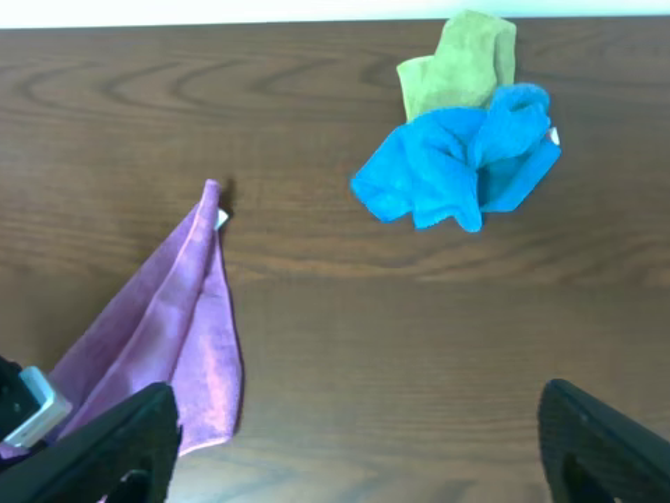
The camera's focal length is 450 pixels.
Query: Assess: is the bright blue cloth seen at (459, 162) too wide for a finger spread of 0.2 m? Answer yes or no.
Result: no
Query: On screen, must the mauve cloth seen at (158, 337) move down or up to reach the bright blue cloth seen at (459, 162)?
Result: up
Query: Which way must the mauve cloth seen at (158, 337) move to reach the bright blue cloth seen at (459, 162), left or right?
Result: right
